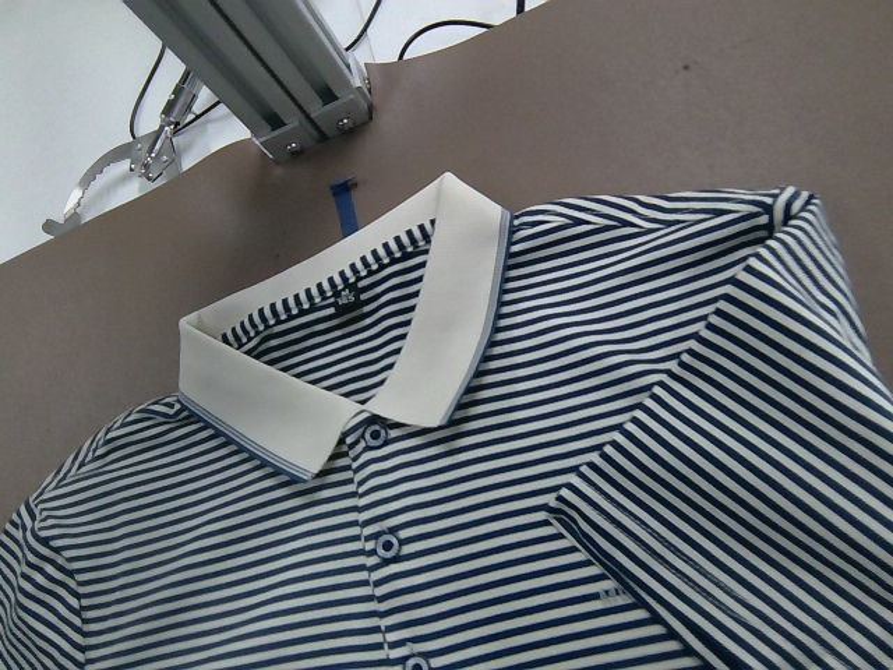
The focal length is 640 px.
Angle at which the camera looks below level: 64 degrees
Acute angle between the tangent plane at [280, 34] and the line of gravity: 1 degree
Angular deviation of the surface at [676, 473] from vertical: 67 degrees
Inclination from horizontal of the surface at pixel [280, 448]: 6 degrees
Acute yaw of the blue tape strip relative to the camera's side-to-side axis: 77 degrees
